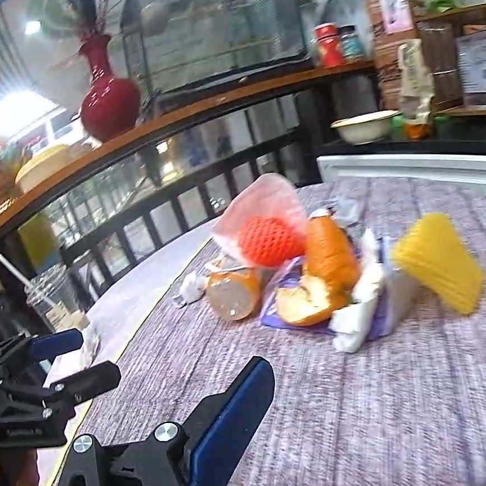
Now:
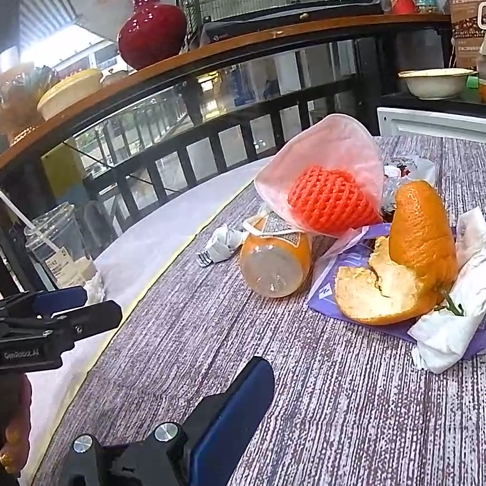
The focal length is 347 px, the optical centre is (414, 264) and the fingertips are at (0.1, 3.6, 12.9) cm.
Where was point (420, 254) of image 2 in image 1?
[325, 266]
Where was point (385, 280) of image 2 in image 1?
[314, 295]
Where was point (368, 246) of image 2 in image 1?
[299, 271]
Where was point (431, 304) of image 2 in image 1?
[341, 302]
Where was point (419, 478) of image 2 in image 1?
[338, 422]
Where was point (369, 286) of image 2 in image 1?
[302, 300]
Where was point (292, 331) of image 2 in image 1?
[250, 341]
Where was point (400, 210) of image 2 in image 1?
[310, 238]
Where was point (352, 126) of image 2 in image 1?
[280, 182]
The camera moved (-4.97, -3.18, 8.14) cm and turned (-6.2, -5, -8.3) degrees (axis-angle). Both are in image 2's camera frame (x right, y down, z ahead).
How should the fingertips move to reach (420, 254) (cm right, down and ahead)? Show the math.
In image 1: (325, 266)
Lens distortion: small
With the camera's turn undone = (325, 266) rotated by (6.2, 5, 8.3) degrees = (359, 218)
Shift in x = 359 - 420 = -61 px
Pixels from centre = 359 - 414 = -55 px
Depth = (focal length * move right - pixels from centre * move ahead) / shift = (347 * (-4.97) - (-55) * 8.14) / (-61) = (-1724.59 - (-447.7)) / (-61) = -1276.89 / (-61) = 20.9 cm
Right of the camera = (x - centre x) * depth / focal length = (420 - 414) * 20.9 / 347 = 0.4 cm
Down from the camera = (y - centre y) * depth / focal length = (254 - 264) * 20.9 / 347 = -0.6 cm
From the fingertips = (right, down, depth) - fingertips = (0.4, -0.6, 20.9) - (0.1, 3.6, 12.9) = (0.3, -4.2, 8.0) cm
Would closing now pinch that exact spot? no
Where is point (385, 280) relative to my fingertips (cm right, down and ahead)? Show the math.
In image 1: (314, 295)
Lens distortion: too large to triangulate
Depth ~ 23.9 cm
Right of the camera = (x - centre x) * depth / focal length = (385 - 414) * 23.9 / 347 = -2.0 cm
Down from the camera = (y - centre y) * depth / focal length = (280 - 264) * 23.9 / 347 = 1.1 cm
From the fingertips = (right, down, depth) - fingertips = (-2.0, 1.1, 23.9) - (0.1, 3.6, 12.9) = (-2.1, -2.5, 11.0) cm
Would closing now pinch that exact spot? no
